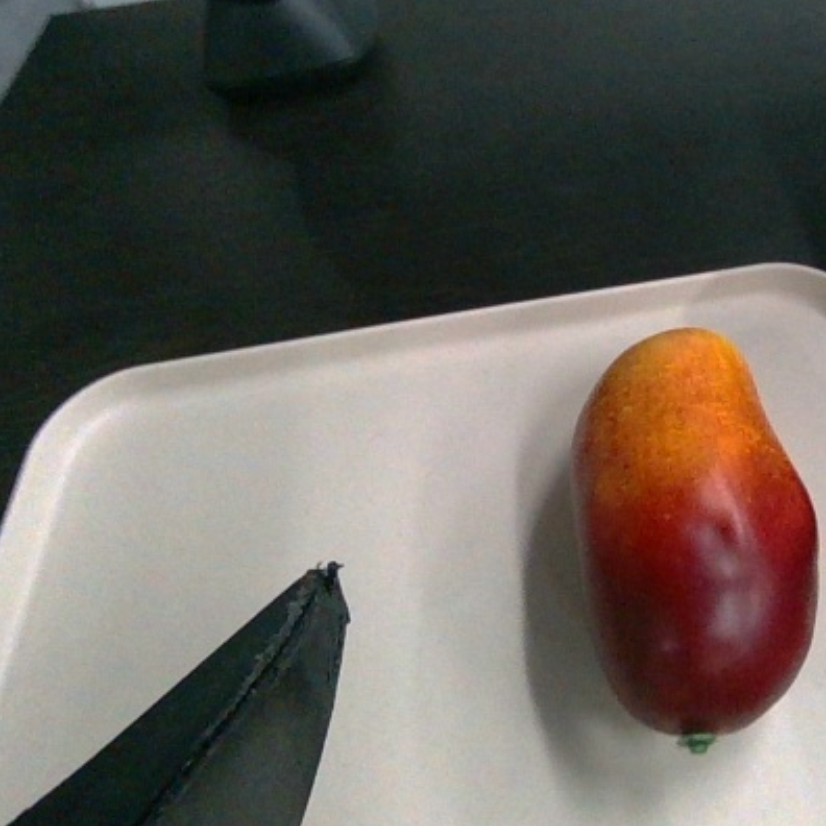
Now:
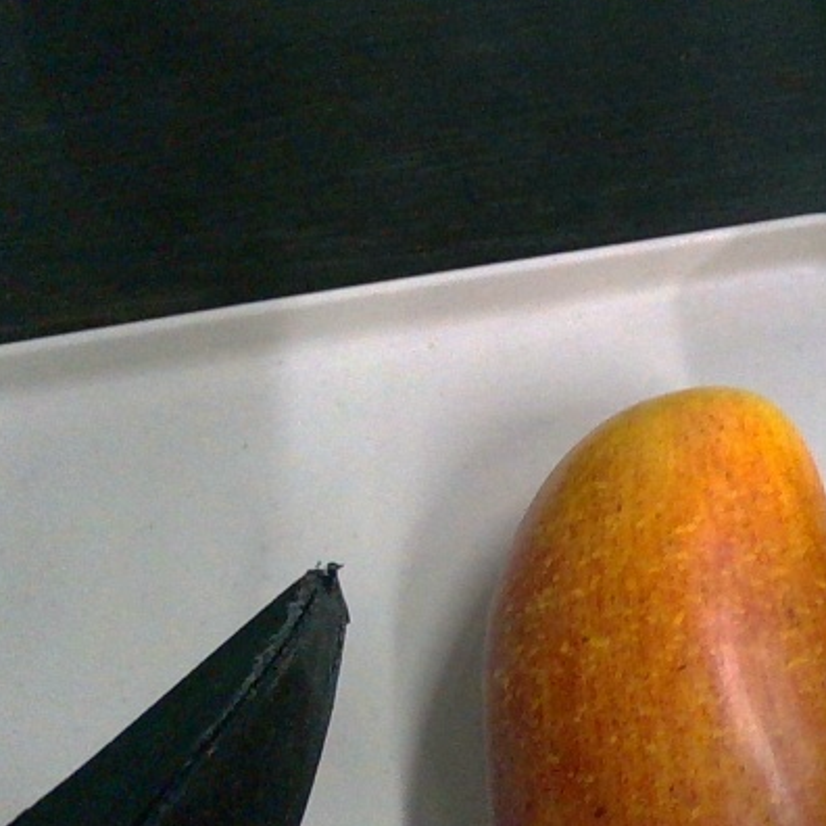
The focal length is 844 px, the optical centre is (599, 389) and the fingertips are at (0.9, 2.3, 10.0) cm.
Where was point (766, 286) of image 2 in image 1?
[737, 306]
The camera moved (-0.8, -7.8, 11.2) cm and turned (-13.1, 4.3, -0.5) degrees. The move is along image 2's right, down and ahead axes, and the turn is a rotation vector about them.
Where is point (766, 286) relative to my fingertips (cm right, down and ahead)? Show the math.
In image 1: (737, 306)
Lens distortion: small
Without the rotation = (737, 306) rotated by (13.1, -4.3, 0.5) degrees = (679, 106)
Shift in y = 106 - 286 = -180 px
Pixels from centre = 106 - 389 = -283 px
Depth = (focal length * move down - pixels from centre * move ahead) / shift = (844 * (-7.8) - (-283) * 11.2) / (-180) = (-6583.2 - (-3169.6)) / (-180) = -3413.6 / (-180) = 19.0 cm
Right of the camera = (x - centre x) * depth / focal length = (766 - 599) * 19.0 / 844 = 3.8 cm
Down from the camera = (y - centre y) * depth / focal length = (286 - 389) * 19.0 / 844 = -2.3 cm
Offset = (right, down, depth) - fingertips = (3.8, -2.3, 19.0) - (0.9, 2.3, 10.0) = (2.9, -4.6, 9.0) cm
Between the fingers? no
